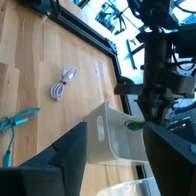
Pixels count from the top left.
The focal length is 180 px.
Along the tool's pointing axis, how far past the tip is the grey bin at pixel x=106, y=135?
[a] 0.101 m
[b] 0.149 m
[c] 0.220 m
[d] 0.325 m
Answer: [c]
